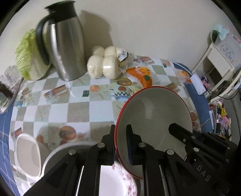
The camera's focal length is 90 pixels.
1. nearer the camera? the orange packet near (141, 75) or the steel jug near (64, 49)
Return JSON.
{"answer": "steel jug"}
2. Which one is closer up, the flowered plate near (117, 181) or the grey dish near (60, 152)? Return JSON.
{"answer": "grey dish"}
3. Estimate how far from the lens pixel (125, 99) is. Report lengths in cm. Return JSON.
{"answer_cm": 28.4}
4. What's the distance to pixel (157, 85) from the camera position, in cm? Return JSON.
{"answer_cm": 33.4}
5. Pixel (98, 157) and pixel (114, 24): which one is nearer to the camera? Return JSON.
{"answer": "pixel (98, 157)"}
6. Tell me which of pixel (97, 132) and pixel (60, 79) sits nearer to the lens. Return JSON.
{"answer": "pixel (97, 132)"}
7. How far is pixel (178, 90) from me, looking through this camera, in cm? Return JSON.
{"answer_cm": 34.0}
